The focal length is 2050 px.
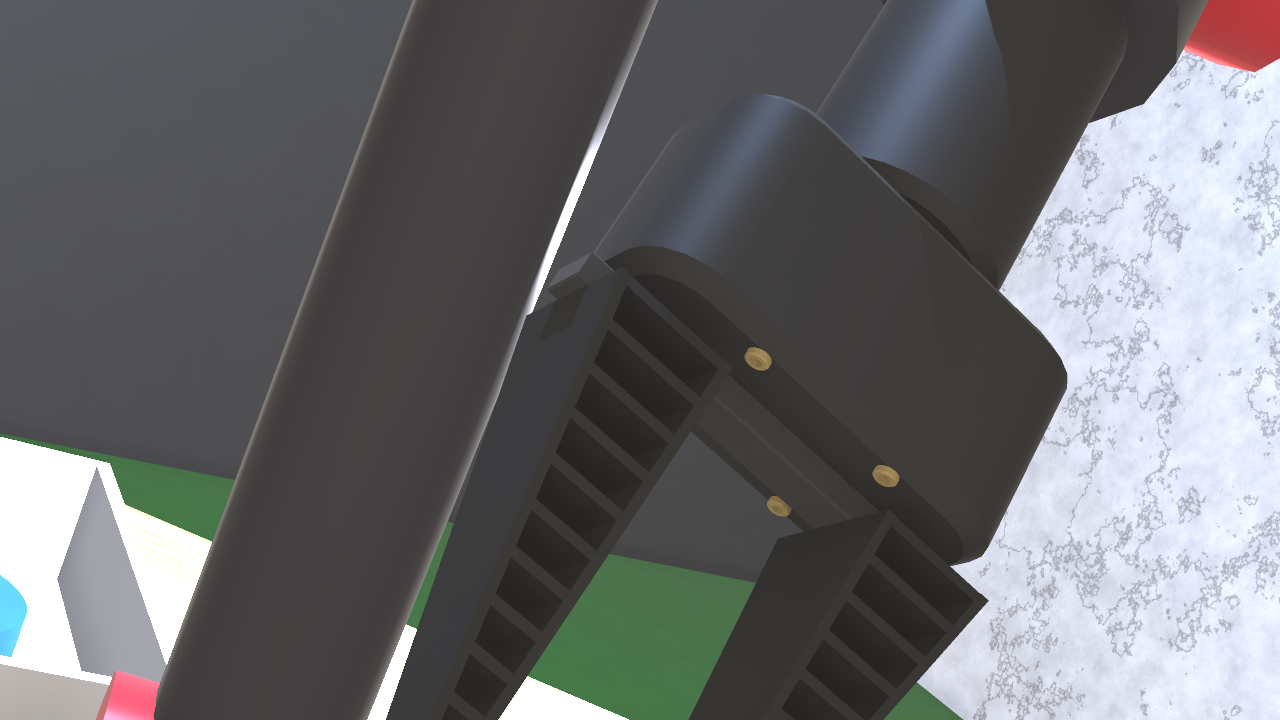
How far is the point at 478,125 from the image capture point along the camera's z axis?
625 mm

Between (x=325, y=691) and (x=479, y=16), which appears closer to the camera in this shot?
(x=479, y=16)

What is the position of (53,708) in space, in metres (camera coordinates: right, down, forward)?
(-0.253, 0.150, 0.883)

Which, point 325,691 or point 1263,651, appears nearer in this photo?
point 325,691

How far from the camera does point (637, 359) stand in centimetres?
36.0

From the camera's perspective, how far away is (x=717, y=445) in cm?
40.4

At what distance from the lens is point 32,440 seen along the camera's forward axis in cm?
352.4

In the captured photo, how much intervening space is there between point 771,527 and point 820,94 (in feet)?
3.112

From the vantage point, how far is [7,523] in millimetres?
1151

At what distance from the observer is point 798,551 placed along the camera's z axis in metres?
0.397

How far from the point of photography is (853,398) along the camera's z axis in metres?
0.374

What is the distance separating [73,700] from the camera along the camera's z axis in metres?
0.885

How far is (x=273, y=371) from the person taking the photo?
370.1 cm

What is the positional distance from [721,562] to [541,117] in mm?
3771

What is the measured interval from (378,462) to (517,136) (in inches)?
4.54

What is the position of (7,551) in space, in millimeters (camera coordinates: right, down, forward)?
(-357, 108, 1156)

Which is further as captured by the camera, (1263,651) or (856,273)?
(1263,651)

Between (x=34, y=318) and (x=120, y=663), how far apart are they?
258.0cm

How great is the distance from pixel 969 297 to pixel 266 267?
10.875ft

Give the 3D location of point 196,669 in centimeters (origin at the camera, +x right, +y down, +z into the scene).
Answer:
(-14.9, 10.4, 68.7)

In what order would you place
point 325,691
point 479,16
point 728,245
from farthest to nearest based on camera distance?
point 325,691 → point 479,16 → point 728,245

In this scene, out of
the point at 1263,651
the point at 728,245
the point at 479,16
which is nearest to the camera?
the point at 728,245

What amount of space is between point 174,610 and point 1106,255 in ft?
10.000
